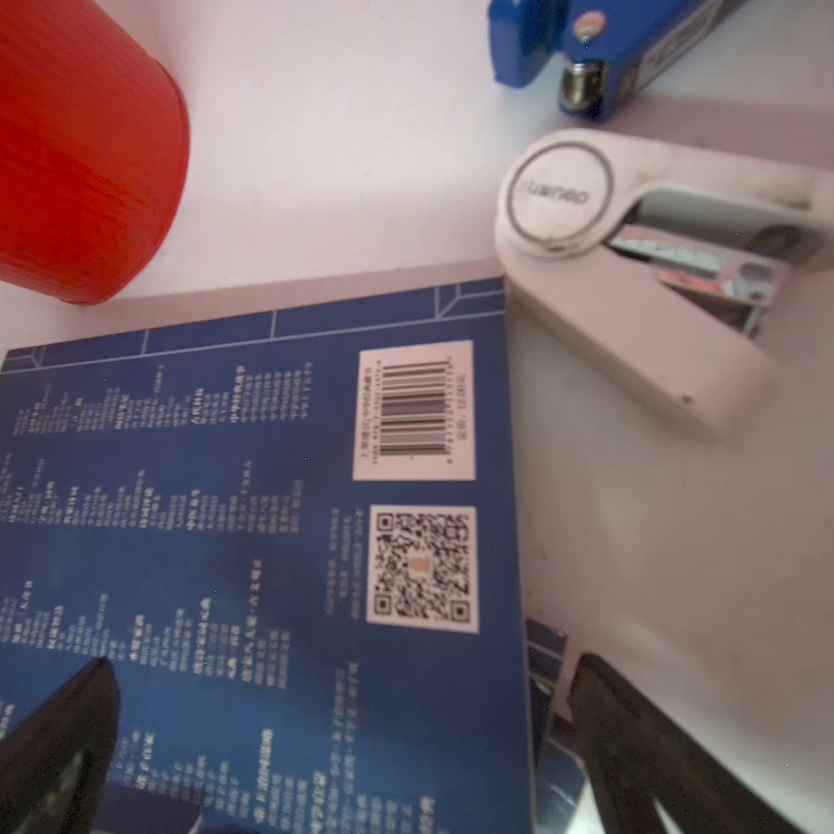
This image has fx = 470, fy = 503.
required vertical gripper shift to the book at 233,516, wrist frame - 8 mm up
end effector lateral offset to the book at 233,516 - 32 mm left
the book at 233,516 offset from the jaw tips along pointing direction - 40 mm
